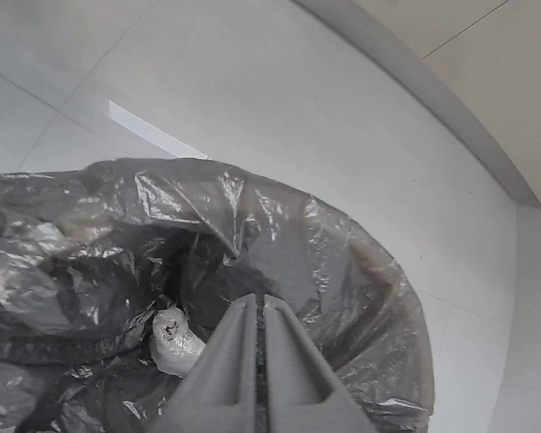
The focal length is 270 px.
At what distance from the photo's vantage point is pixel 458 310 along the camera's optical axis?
0.580 meters

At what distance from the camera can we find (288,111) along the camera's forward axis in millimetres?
421

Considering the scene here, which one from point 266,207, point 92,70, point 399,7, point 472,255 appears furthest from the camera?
point 472,255

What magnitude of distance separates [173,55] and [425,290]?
63.3 cm

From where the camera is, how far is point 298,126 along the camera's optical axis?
1.400 ft

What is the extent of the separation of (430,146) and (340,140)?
0.307 meters

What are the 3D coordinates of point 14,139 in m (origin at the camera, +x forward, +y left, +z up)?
(0.238, 0.308, 0.077)

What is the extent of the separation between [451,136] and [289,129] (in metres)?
0.548

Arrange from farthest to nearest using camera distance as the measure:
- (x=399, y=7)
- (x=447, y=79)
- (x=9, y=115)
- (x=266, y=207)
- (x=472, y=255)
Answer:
1. (x=472, y=255)
2. (x=447, y=79)
3. (x=399, y=7)
4. (x=9, y=115)
5. (x=266, y=207)

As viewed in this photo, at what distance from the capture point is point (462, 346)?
580 millimetres

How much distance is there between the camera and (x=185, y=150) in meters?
0.340

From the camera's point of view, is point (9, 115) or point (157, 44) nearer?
point (9, 115)

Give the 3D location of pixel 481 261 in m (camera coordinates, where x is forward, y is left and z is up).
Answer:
(0.661, -0.582, -0.149)

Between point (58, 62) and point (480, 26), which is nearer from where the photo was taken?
point (58, 62)

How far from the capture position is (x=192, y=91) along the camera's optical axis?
0.350 metres

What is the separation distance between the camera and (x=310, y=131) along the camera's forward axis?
1.431 feet

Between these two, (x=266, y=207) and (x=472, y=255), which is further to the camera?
(x=472, y=255)

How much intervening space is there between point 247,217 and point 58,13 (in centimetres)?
45.3

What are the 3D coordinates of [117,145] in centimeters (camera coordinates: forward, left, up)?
(29.9, 19.0, 8.2)

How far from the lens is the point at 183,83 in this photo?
0.345 metres

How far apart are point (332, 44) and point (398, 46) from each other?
0.470 feet

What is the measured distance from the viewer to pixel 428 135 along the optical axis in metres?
0.605

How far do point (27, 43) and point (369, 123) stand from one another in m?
0.607
